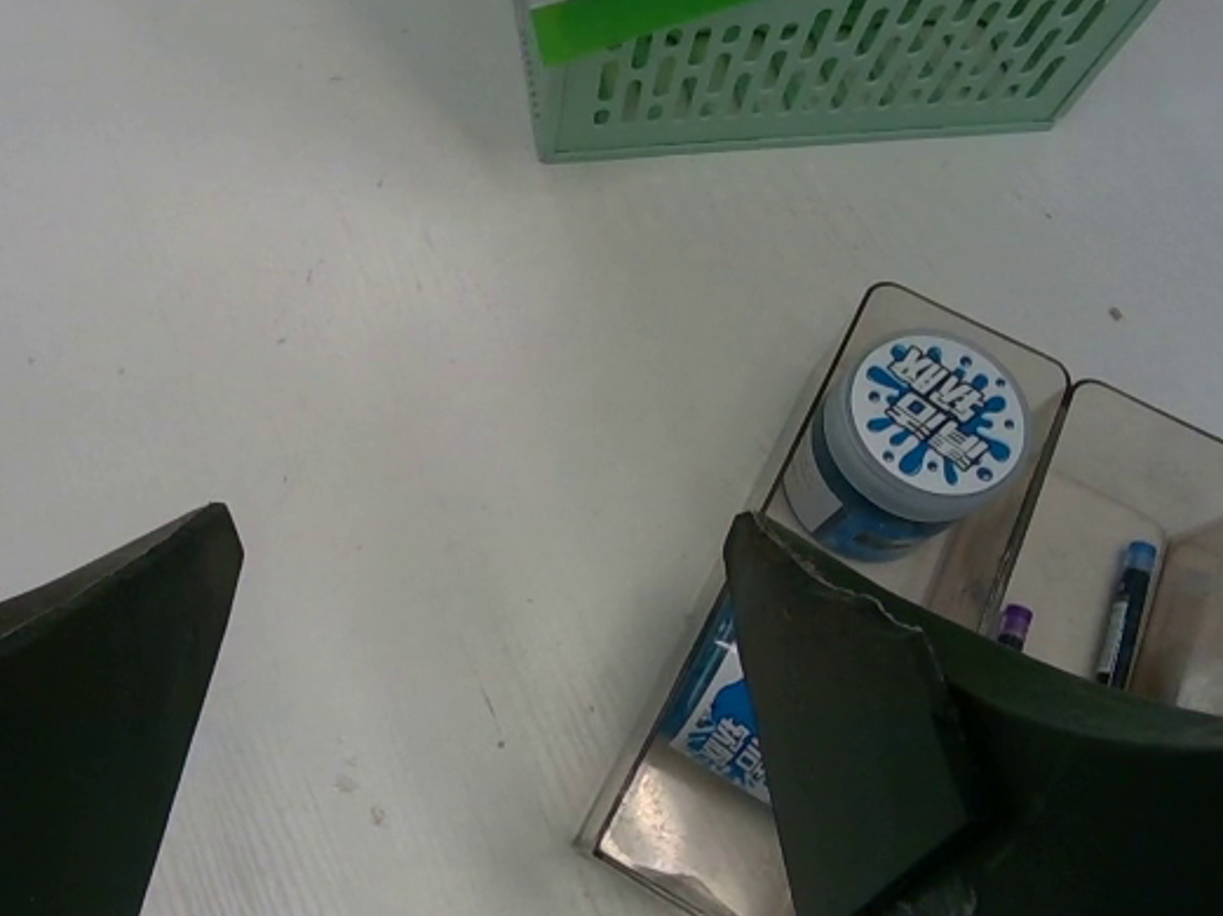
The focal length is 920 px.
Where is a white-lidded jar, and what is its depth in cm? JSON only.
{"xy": [919, 435], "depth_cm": 30.1}
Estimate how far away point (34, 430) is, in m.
0.364
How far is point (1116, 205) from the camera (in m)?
0.433
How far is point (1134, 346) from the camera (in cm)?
40.3
